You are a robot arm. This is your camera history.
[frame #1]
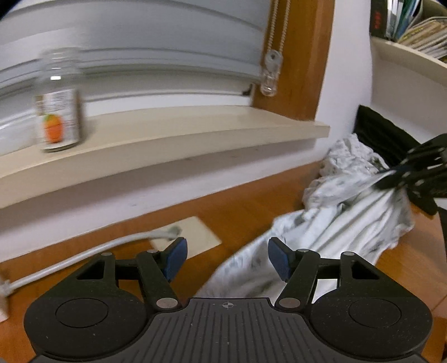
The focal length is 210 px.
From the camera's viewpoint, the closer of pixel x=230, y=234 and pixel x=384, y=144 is pixel x=230, y=234.
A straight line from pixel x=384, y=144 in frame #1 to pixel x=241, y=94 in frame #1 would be 51.6 cm long.
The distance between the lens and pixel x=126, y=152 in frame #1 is 15.7 cm.
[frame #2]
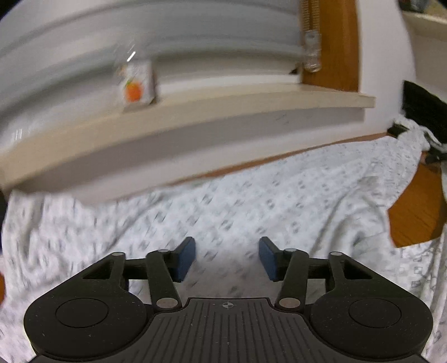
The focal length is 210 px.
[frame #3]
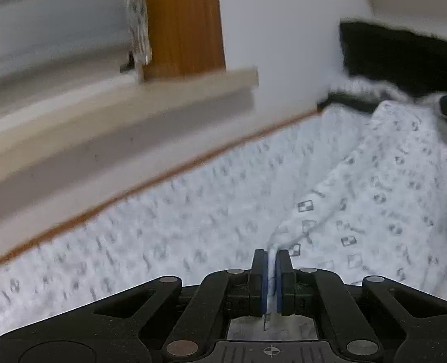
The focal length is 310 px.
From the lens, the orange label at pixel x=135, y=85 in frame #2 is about 18.0 cm away.
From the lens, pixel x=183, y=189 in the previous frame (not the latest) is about 23.5 cm away.
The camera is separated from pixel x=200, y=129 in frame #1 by 20.9 cm.
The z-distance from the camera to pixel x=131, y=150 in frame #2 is 24.0 cm.
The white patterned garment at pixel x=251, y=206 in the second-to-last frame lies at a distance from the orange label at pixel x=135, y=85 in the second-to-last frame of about 17.8 cm.
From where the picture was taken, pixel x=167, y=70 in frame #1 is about 25.4 cm away.
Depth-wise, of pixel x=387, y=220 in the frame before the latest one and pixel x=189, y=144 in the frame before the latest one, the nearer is pixel x=387, y=220 in the frame before the latest one.
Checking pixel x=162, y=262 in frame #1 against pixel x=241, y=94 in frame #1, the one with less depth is pixel x=162, y=262 in frame #1.
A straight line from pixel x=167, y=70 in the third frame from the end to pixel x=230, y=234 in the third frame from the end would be 23.9 cm long.
